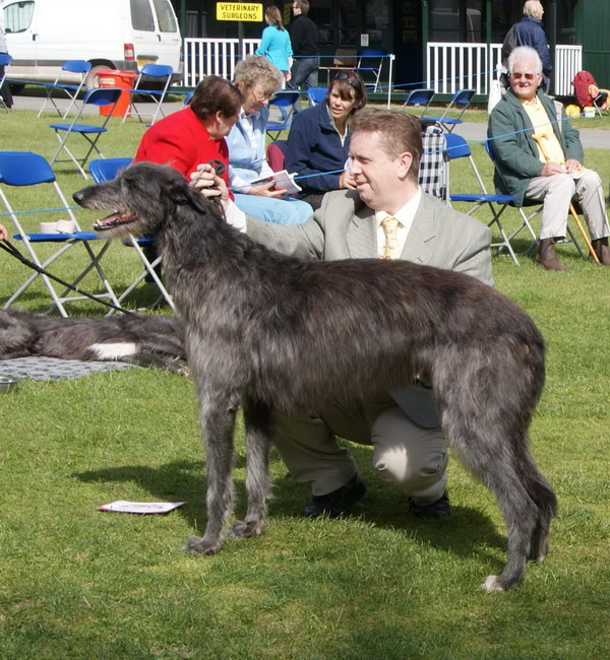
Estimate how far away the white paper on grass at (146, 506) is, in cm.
474.6
